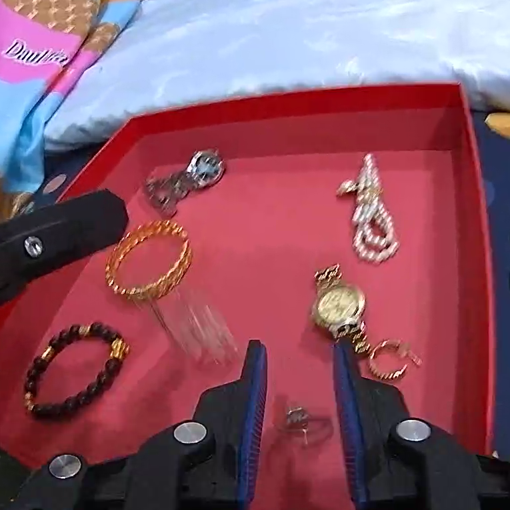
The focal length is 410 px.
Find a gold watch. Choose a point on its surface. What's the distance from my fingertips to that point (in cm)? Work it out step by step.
Where the fingertips would meet: at (302, 367), depth ≈ 12.9 cm
Gold watch: at (339, 302), depth ≈ 17.4 cm
Forward = object depth − fingertip depth = 17.4 − 12.9 = 4.5 cm
Right of the fingertips ≈ 1.6 cm
Down from the fingertips ≈ -1.6 cm
Distance = √(forward² + right² + down²) = √(4.5² + 1.6² + (-1.6)²) = 5.0 cm
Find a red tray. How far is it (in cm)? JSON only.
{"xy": [273, 223], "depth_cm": 24.0}
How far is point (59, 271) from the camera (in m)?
0.232
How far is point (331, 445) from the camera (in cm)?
14.6
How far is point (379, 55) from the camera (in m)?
0.292
